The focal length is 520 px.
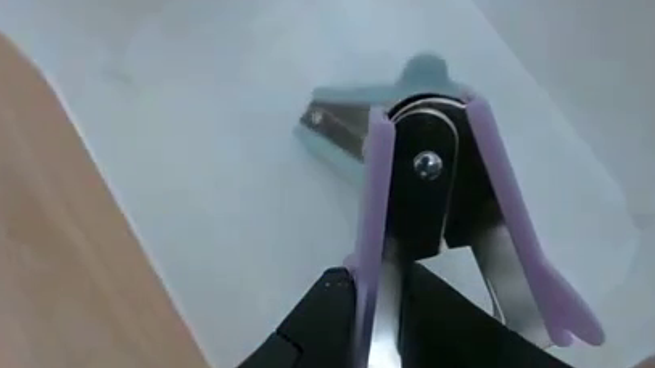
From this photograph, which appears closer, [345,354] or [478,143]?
[345,354]

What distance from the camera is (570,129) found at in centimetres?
17.5

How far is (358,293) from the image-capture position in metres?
0.091

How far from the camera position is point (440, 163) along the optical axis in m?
0.096

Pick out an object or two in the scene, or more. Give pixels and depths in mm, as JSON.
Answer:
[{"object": "purple staple remover", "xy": [438, 203], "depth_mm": 97}]

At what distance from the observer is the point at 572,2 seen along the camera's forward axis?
0.185 metres

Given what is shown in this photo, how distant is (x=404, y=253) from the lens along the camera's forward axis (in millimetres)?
97

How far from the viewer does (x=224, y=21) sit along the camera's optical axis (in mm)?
200

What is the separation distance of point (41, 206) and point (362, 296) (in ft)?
0.526

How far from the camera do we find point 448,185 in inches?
3.80

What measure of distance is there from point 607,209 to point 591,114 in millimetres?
32

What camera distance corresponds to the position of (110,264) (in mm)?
194

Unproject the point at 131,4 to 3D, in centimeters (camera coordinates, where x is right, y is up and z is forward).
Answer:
(-7.8, 7.1, 20.7)

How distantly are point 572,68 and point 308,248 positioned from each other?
108 mm

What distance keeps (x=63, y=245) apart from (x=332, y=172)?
10.7cm

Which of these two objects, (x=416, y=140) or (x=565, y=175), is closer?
(x=416, y=140)

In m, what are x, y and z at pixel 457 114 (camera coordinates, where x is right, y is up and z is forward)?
(0.023, 0.012, 0.095)

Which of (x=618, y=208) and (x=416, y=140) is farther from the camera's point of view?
(x=618, y=208)
